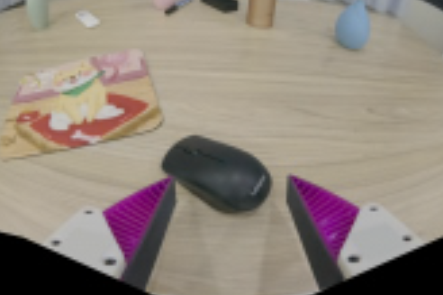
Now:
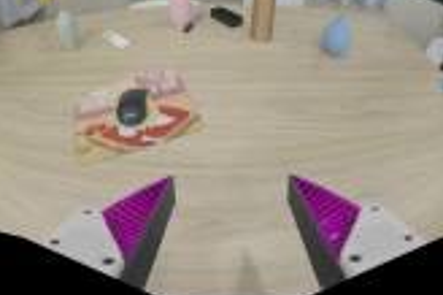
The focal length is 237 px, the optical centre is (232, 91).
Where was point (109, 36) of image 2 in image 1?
[80, 16]
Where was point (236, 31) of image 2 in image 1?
[229, 15]
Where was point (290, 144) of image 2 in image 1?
[297, 162]
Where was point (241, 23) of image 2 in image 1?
[236, 7]
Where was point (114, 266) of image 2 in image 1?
on the gripper
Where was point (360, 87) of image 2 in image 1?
[386, 88]
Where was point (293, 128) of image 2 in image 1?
[301, 136]
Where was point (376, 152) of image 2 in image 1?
[416, 173]
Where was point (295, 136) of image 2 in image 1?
[305, 149]
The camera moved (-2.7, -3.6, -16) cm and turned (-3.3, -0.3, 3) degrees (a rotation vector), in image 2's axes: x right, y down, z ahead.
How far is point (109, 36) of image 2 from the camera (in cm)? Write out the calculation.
Match in image 1: (80, 16)
Lens distortion: too large to triangulate
Estimated depth ≈ 67.8 cm
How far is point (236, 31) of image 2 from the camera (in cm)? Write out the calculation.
Match in image 1: (229, 15)
Lens distortion: small
Corrected for the turn = (229, 15) rotated by (3.3, 0.3, -3) degrees = (226, 0)
Disparity in y = 0 − 31 = -31 px
Pixels from centre = 0 − 91 = -91 px
Depth = (focal length × move down − pixels from centre × move ahead) / disparity = (237 × (-3.6) − (-91) × (-16)) / (-31) = (-853.2 − 1456) / (-31) = -2309.2 / (-31) = 74.5 cm
